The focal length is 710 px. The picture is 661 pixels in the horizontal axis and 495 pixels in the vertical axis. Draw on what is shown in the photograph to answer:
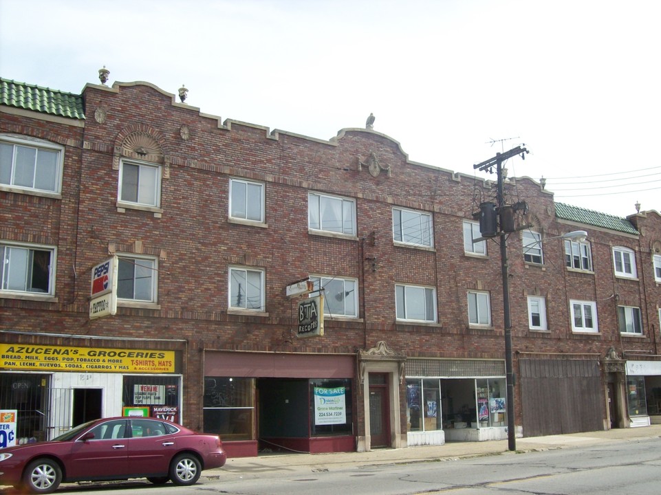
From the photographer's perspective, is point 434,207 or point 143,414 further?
point 434,207

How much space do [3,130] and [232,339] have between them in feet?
26.9

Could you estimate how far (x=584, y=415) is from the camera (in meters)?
29.3

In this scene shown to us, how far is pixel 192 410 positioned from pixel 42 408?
3.84m

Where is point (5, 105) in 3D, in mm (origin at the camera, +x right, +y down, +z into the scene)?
(-8204, -3582, 17844)

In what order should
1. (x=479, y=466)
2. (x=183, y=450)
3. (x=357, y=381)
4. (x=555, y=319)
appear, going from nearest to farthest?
(x=183, y=450) → (x=479, y=466) → (x=357, y=381) → (x=555, y=319)

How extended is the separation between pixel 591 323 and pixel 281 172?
16.5m

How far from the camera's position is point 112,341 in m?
18.3

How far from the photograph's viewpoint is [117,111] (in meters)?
19.6

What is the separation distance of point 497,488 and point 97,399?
10439mm

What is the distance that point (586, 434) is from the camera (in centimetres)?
2823

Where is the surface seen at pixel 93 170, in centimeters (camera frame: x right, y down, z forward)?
(-634, -207, 1891)

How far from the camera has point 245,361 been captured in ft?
67.3

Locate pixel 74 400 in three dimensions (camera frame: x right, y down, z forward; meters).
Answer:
(-6.45, 3.86, 17.84)

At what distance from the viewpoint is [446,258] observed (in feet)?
84.9

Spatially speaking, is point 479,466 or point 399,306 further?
point 399,306

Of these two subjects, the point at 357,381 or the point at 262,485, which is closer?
the point at 262,485

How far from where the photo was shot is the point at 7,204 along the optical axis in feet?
57.9

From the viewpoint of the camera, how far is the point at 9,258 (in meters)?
17.5

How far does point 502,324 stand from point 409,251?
517 centimetres

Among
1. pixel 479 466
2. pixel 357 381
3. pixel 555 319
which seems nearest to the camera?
pixel 479 466

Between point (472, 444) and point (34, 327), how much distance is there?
1469 cm

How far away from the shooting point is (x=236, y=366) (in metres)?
20.3
